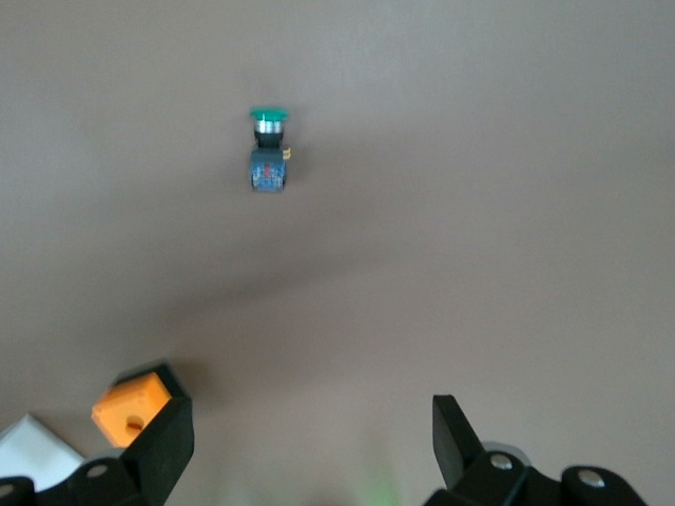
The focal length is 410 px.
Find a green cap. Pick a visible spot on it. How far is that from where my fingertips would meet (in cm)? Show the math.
Where the fingertips would meet: pixel (313, 403), depth: about 16.4 cm
Green cap: pixel (258, 113), depth: about 40.7 cm
Forward = object depth - fingertip depth = 40.7 - 16.4 = 24.3 cm
Right of the fingertips: about -7.0 cm
Down from the fingertips: about -20.1 cm
Total distance = sqrt(forward^2 + right^2 + down^2) = sqrt(24.3^2 + (-7.0)^2 + (-20.1)^2) = 32.3 cm
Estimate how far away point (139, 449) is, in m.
0.114
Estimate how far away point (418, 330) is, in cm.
50.9
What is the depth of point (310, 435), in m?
0.566
